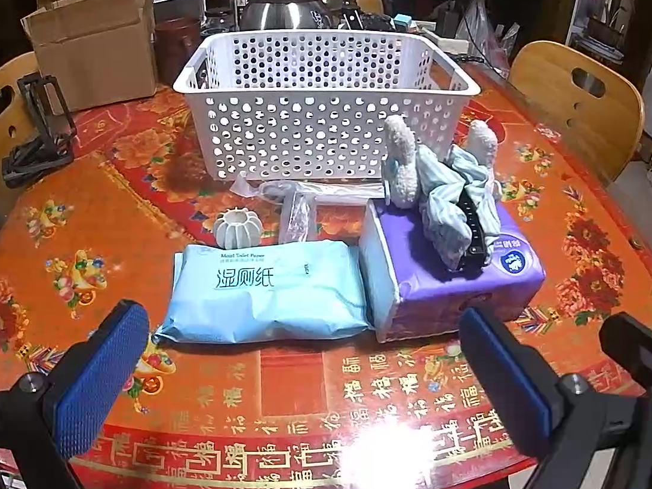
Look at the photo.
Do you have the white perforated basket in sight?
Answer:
Yep.
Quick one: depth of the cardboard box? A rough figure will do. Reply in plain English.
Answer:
Looking through the camera, the cardboard box is about 490 millimeters away.
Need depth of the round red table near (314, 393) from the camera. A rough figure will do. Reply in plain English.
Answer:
The photo places the round red table near (314, 393) at a depth of 234 millimeters.
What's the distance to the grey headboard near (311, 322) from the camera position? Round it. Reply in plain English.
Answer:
I can't find the grey headboard in this picture.
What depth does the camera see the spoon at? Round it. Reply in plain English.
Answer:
I can't find the spoon in this picture.
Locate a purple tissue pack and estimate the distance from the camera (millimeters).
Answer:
(451, 279), 217 millimeters
